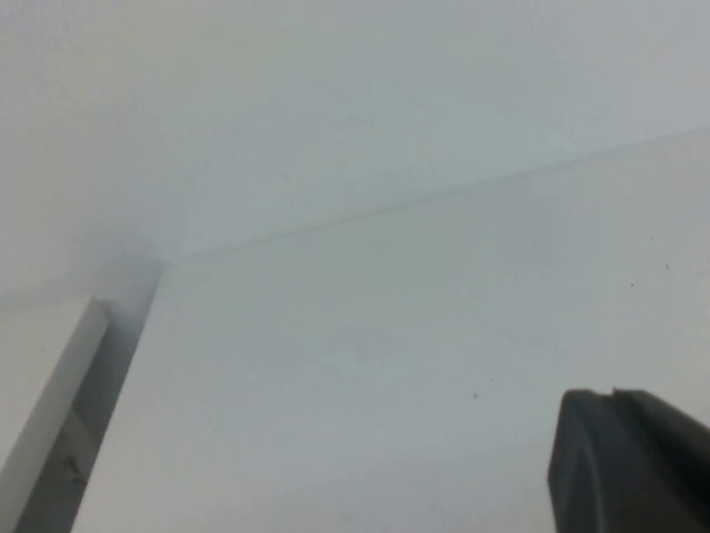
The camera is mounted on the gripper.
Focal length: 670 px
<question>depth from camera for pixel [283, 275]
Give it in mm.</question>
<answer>~526 mm</answer>
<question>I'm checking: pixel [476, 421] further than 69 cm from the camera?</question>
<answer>no</answer>
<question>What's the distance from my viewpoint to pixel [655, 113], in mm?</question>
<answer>~550 mm</answer>
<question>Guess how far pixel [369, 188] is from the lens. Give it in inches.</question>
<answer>~22.4 in</answer>
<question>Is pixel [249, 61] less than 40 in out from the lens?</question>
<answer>yes</answer>
